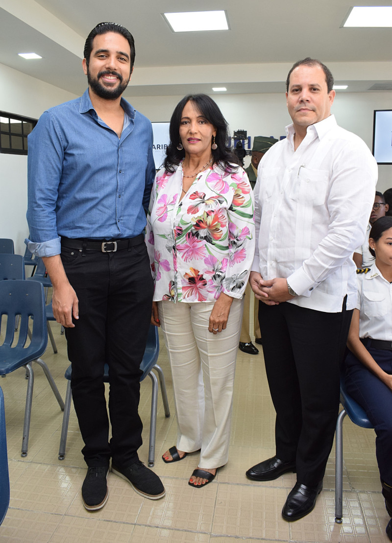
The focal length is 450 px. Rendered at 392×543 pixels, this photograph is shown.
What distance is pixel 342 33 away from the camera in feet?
17.5

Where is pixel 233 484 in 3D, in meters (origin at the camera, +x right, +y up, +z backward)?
(0.17, -0.97, -2.04)

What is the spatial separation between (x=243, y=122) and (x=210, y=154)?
6.50m

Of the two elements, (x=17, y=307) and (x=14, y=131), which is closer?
(x=17, y=307)

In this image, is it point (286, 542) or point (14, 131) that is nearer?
point (286, 542)

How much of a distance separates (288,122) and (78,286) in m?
6.94

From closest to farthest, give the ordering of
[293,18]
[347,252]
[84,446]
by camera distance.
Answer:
[347,252] → [84,446] → [293,18]

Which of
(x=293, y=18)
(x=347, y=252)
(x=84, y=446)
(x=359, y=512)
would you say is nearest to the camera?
(x=347, y=252)

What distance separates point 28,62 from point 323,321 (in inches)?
206

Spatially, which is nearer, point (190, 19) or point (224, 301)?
point (224, 301)

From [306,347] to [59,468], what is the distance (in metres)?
1.35

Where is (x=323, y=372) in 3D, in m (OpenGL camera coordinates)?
(0.50, -0.39, -1.73)

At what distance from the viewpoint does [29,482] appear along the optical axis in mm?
2053

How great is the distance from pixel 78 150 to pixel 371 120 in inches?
283

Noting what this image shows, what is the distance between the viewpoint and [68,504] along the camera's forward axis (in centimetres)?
191

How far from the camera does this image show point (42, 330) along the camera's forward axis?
2502 millimetres

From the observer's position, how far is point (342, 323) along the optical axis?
1714 mm

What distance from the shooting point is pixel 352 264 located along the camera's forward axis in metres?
1.75

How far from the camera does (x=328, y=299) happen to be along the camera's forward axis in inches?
65.6

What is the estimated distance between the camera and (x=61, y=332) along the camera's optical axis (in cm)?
412

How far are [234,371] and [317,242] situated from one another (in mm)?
697

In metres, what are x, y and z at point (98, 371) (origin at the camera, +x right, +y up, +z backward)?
(-0.42, -0.43, -1.92)

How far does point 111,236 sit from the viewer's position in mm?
1789
